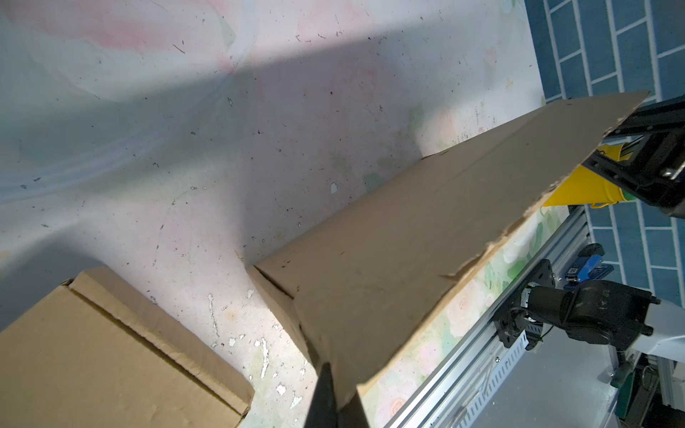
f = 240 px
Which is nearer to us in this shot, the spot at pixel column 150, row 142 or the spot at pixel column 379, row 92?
The spot at pixel column 150, row 142
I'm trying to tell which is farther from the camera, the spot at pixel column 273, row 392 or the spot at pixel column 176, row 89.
The spot at pixel column 273, row 392
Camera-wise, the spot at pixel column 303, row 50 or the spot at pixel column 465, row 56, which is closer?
The spot at pixel column 303, row 50
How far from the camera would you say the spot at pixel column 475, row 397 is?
About 42 cm
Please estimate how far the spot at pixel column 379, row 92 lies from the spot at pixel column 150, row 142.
About 27 cm
